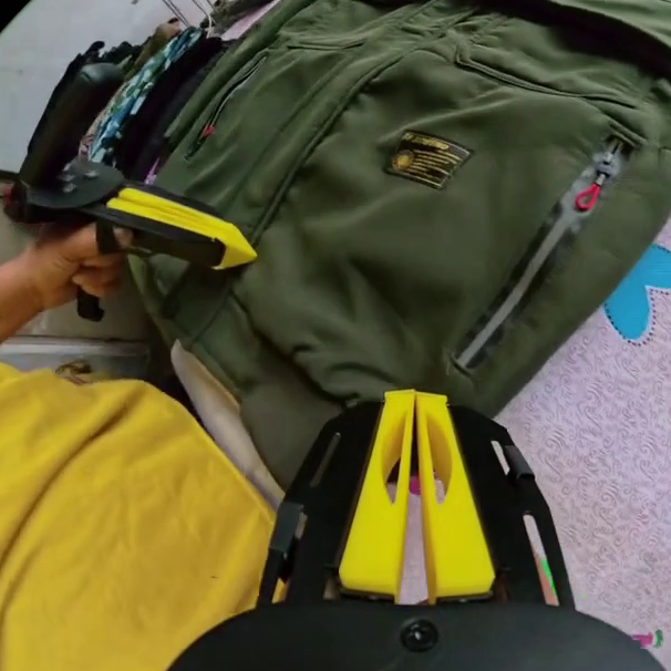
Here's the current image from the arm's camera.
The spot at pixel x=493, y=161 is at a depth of 144 mm.
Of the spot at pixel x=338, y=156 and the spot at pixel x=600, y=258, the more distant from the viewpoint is the spot at pixel x=338, y=156.
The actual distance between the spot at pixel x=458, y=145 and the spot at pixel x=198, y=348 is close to 231 mm.
